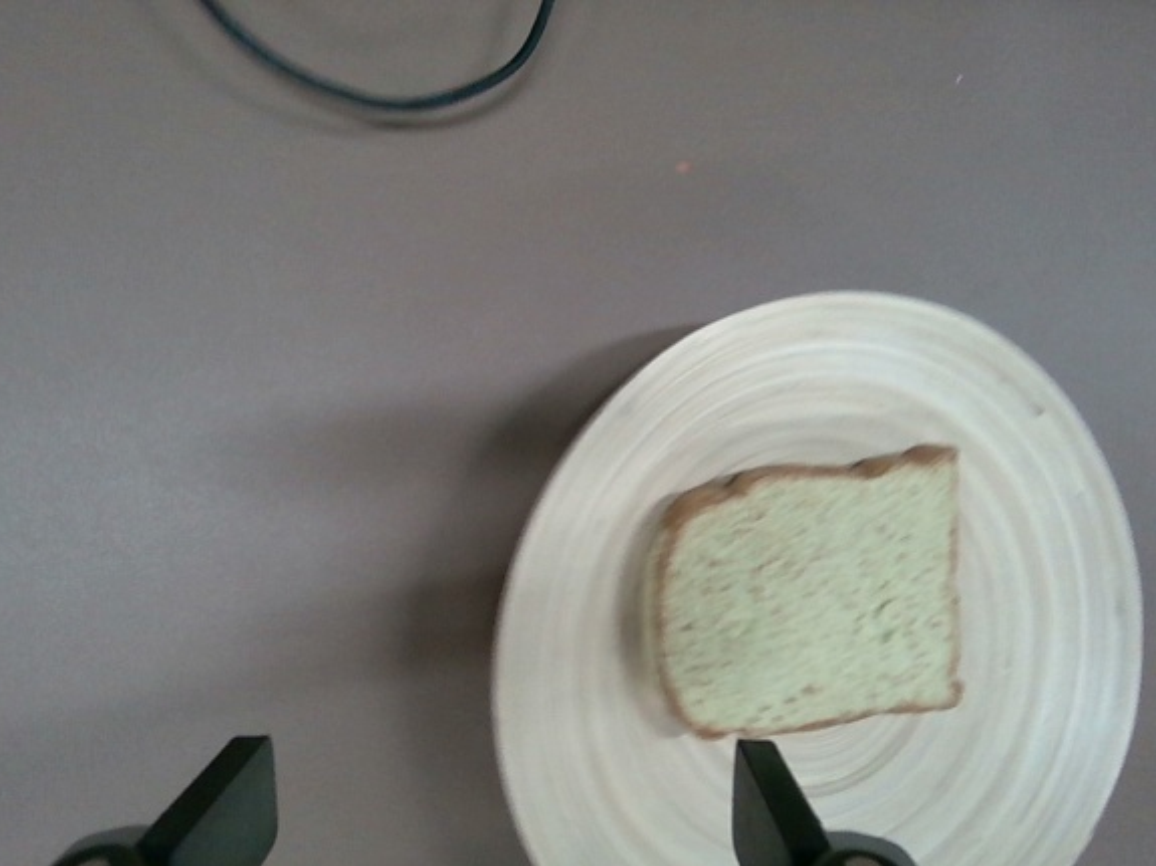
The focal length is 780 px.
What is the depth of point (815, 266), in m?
0.36
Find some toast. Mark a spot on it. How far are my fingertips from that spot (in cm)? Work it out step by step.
Where the fingertips would meet: pixel (504, 785), depth ≈ 16.4 cm
Toast: pixel (815, 593), depth ≈ 32.4 cm
Forward = object depth - fingertip depth = 32.4 - 16.4 = 16.0 cm
Right of the fingertips ≈ 11.9 cm
Down from the fingertips ≈ -1.9 cm
Total distance = sqrt(forward^2 + right^2 + down^2) = sqrt(16.0^2 + 11.9^2 + (-1.9)^2) = 20.0 cm
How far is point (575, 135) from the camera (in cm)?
32.4
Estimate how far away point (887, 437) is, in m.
0.34
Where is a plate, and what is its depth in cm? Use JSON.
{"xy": [1030, 443], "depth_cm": 34.8}
